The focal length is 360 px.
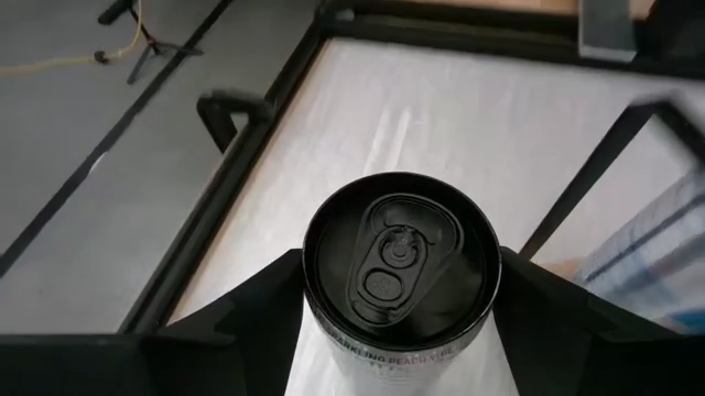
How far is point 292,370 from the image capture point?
0.232 meters

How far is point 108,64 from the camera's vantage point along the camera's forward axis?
187.0cm

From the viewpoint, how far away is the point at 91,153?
1526 millimetres

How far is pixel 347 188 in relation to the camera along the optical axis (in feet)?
0.357

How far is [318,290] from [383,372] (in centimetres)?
2.8

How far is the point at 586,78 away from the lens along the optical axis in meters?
0.359

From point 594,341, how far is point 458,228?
46mm

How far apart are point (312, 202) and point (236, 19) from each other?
2094mm

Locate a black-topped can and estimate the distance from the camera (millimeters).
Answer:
(398, 259), 99 millimeters

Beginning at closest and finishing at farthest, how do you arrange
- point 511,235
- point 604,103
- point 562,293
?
point 562,293, point 511,235, point 604,103

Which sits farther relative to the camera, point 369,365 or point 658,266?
point 658,266

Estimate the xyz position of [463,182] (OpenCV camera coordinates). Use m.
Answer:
(0.091, -0.016, 0.302)

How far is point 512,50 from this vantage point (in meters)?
0.381

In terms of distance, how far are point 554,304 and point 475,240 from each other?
1.25 inches

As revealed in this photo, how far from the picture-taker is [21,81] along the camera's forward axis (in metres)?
1.848

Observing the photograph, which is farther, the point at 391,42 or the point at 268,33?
the point at 268,33

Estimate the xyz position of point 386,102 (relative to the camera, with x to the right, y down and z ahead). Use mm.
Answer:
(31, -99, 360)

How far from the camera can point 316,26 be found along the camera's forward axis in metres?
0.420
